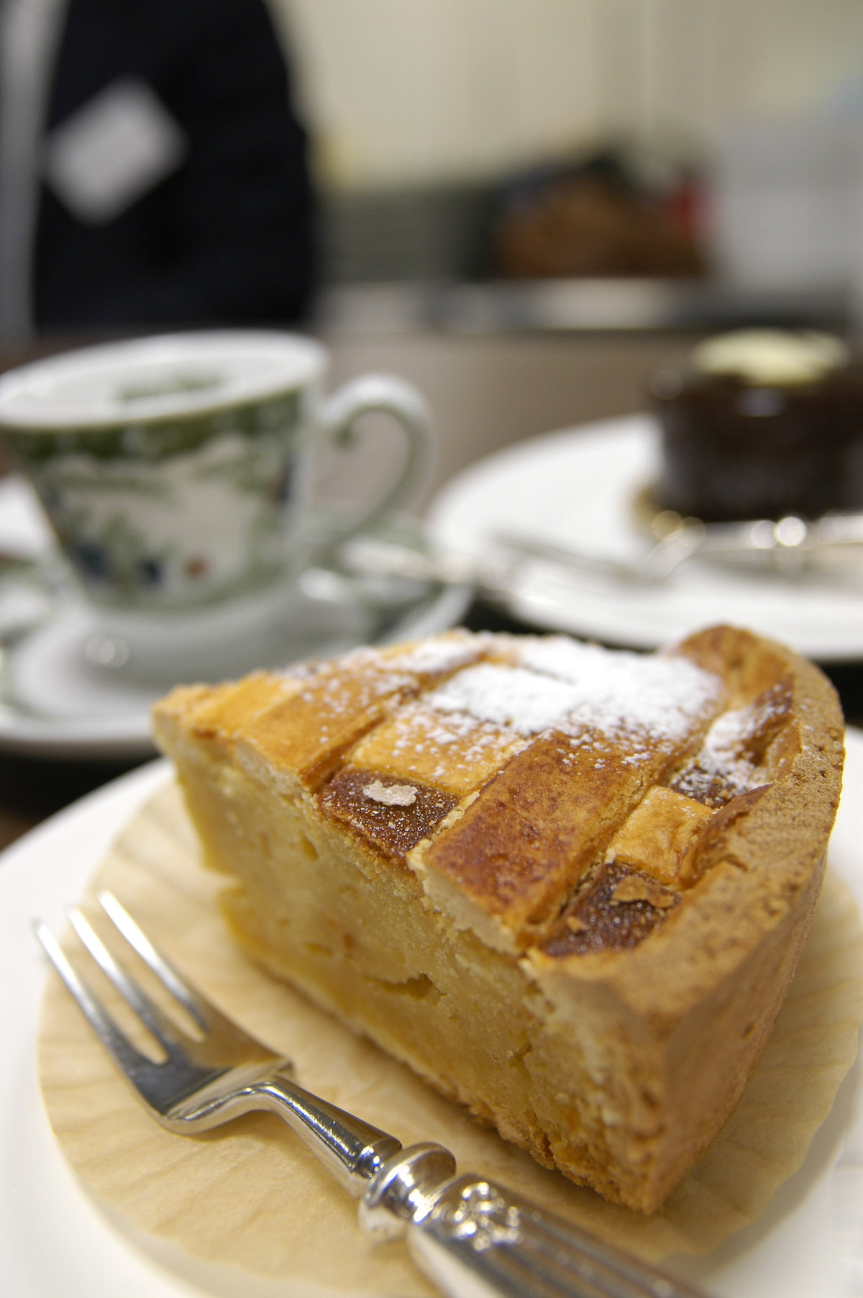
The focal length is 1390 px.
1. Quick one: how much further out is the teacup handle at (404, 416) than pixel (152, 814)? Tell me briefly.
10.0 cm, approximately.
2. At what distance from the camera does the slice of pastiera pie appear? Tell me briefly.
Maybe 18.8 cm.
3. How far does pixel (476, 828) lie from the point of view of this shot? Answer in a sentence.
It's 19.5 cm away.
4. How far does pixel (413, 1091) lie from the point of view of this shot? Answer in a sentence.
Its depth is about 21.2 cm.
